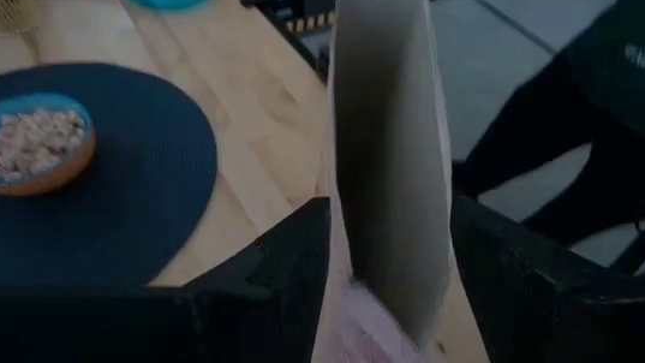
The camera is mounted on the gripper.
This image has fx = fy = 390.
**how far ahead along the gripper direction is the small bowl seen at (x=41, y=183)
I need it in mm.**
roughly 253 mm

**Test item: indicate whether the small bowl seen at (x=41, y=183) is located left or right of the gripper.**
left

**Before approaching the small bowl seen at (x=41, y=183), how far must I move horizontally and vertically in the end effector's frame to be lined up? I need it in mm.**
334 mm left, 108 mm down

